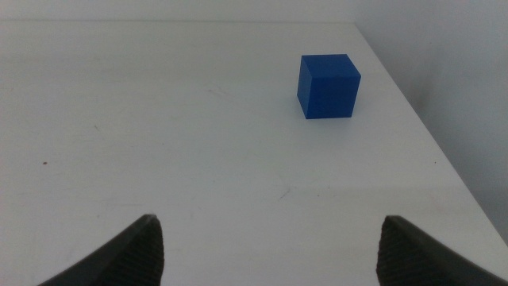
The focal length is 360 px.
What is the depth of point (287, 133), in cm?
36.8
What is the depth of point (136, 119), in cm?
38.0
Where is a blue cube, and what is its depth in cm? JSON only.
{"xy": [327, 85], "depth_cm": 35.8}
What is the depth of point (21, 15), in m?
0.589
